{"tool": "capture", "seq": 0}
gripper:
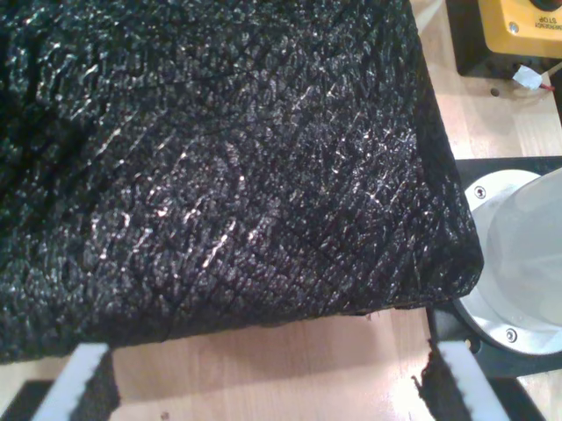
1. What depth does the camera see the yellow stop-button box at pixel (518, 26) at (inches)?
13.7in
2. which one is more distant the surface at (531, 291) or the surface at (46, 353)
the surface at (531, 291)
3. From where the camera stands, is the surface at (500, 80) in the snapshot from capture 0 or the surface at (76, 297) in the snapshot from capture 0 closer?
the surface at (76, 297) in the snapshot from capture 0
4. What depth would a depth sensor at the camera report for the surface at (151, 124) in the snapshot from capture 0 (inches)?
8.9in
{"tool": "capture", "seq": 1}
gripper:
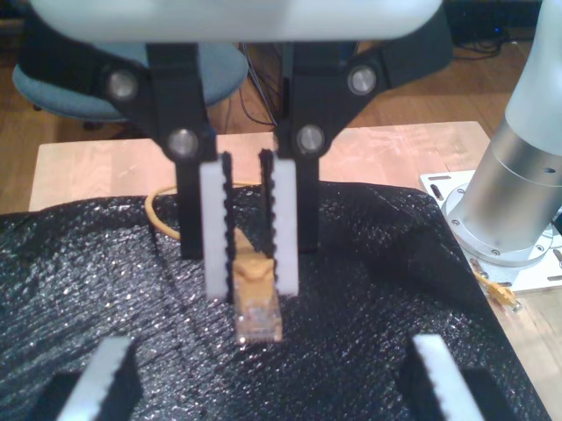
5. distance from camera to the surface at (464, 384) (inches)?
4.2in
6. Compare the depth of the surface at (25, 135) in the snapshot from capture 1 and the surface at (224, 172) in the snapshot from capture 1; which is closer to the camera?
the surface at (224, 172) in the snapshot from capture 1
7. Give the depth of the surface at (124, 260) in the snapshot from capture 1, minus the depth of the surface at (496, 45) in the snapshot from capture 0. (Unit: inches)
3.5in
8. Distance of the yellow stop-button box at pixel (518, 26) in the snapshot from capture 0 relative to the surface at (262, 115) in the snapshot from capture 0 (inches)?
8.2in
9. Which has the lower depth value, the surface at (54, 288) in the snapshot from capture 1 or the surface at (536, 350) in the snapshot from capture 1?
the surface at (54, 288) in the snapshot from capture 1
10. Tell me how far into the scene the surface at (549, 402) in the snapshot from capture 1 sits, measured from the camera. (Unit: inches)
19.1in
